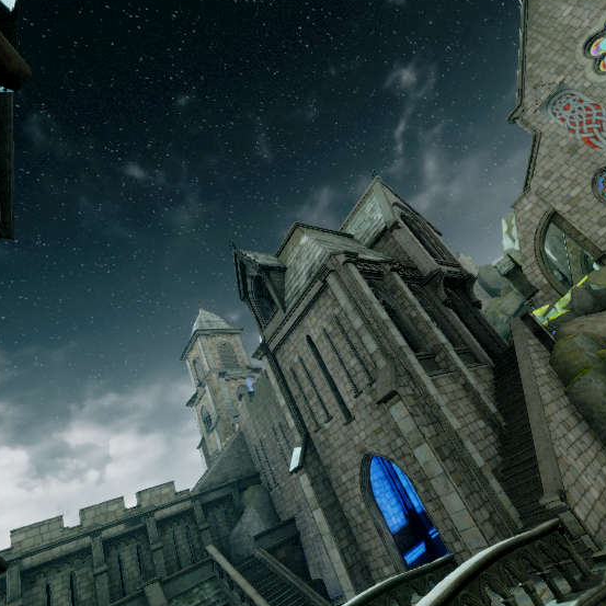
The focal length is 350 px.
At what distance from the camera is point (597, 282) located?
58.7 ft

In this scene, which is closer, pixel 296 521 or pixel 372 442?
pixel 372 442

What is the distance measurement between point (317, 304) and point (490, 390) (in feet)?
28.9

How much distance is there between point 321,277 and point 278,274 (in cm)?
557

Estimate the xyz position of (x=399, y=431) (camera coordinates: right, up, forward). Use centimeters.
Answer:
(334, -443, 1175)

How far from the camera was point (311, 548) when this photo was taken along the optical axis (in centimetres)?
2106

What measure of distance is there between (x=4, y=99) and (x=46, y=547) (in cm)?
2079

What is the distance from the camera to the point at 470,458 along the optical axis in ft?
35.3

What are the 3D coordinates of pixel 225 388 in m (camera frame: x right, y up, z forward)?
(-7.67, -8.57, 35.08)

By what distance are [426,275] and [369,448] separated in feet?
33.0

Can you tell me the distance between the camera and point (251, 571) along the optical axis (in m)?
18.8

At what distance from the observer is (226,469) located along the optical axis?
26.1 meters

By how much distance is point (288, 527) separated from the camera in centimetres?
2224

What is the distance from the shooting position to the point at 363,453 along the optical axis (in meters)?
14.4

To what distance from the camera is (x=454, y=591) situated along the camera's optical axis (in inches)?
193

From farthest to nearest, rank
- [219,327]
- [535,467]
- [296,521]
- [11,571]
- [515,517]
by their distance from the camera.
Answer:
[219,327]
[296,521]
[11,571]
[535,467]
[515,517]

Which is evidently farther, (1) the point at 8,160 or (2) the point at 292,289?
(2) the point at 292,289

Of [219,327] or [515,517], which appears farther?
[219,327]

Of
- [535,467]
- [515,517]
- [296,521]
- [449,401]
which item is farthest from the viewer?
[296,521]

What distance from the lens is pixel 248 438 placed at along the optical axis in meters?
28.1

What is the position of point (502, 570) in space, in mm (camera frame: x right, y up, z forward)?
(3409, -4567, 5634)

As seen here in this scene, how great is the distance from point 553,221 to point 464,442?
62.2 ft

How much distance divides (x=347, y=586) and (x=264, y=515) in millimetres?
11249
